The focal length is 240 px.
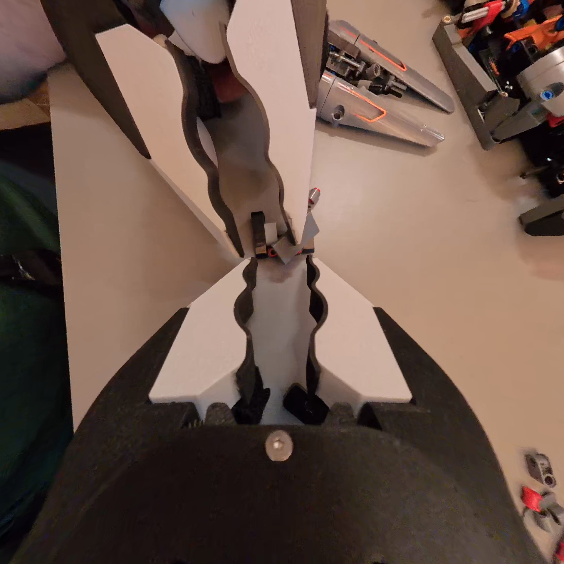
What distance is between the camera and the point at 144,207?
175 millimetres

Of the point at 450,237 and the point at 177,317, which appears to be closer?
the point at 177,317

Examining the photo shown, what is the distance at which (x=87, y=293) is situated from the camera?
0.552 feet

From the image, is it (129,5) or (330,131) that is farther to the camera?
(330,131)

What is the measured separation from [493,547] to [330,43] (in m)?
0.241

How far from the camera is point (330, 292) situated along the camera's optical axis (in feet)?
0.333

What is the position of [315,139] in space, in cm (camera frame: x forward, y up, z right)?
(17.7, 10.7, 2.5)

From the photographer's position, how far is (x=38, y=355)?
0.573 ft

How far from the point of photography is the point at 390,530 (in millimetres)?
39

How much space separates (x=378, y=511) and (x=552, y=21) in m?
0.265

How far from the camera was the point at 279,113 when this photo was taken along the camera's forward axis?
0.321 ft

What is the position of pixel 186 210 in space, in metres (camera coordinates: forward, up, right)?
(0.174, 0.053, -0.070)

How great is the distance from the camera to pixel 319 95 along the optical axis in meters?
0.163

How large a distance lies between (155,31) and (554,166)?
0.758 ft

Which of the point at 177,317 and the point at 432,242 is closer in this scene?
the point at 177,317

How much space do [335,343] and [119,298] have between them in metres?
0.160

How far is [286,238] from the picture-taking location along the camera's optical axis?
15.0 cm
